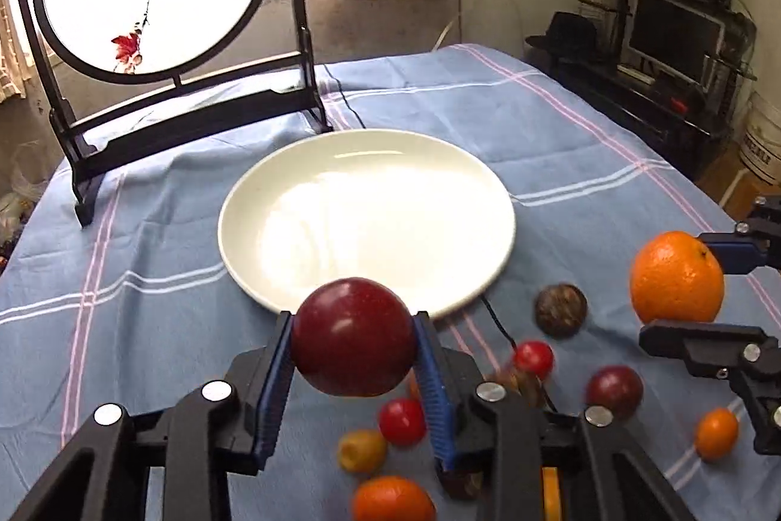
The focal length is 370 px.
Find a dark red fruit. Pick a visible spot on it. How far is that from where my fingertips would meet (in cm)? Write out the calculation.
Where the fingertips would meet: pixel (351, 327), depth ≈ 13.1 cm
Dark red fruit: pixel (352, 330), depth ≈ 9.5 cm
Forward = object depth − fingertip depth = 9.5 − 13.1 = -3.6 cm
Right of the fingertips ≈ 0.0 cm
Down from the fingertips ≈ -0.9 cm
Total distance = √(forward² + right² + down²) = √((-3.6)² + 0.0² + (-0.9)²) = 3.7 cm
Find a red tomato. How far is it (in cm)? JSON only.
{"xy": [402, 422], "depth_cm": 18.6}
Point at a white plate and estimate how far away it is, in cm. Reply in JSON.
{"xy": [405, 211], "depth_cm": 34.3}
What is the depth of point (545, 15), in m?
1.13
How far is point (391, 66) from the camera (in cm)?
65.7
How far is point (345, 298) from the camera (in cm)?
10.2
